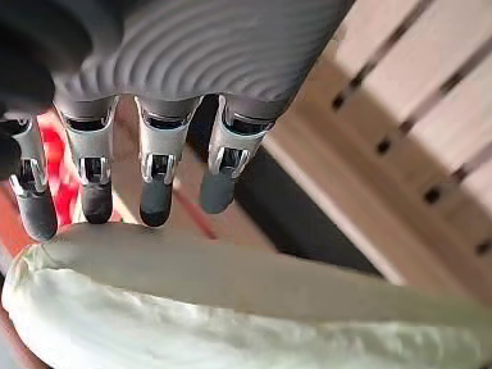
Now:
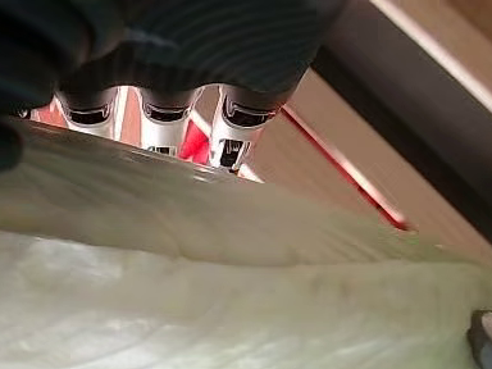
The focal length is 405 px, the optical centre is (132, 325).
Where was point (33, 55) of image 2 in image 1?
on the gripper
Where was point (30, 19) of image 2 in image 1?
on the gripper
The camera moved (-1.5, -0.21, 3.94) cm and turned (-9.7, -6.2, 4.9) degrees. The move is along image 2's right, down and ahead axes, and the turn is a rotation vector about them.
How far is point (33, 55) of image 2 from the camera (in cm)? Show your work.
Same point in image 1: it moves with the camera, so can't triangulate
Estimated depth ≈ 6.2 cm
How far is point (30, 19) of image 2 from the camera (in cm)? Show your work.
Same point in image 1: it moves with the camera, so can't triangulate
Estimated depth ≈ 5.6 cm
